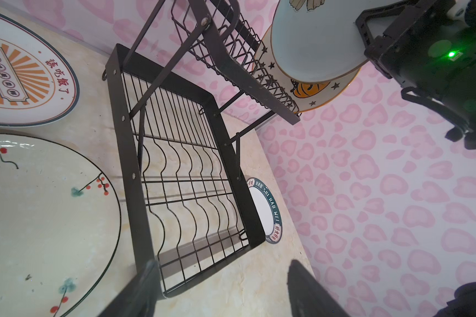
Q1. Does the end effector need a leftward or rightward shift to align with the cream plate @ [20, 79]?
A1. left

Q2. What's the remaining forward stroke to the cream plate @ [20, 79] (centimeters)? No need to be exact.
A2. 23 centimeters

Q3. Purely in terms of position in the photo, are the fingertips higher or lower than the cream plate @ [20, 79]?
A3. lower

